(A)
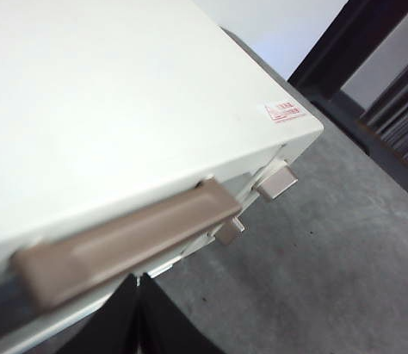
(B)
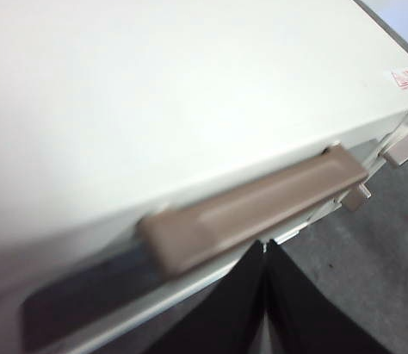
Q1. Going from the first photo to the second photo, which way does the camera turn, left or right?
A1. left

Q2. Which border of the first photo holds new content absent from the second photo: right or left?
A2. right

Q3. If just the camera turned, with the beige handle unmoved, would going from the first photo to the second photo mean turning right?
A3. no

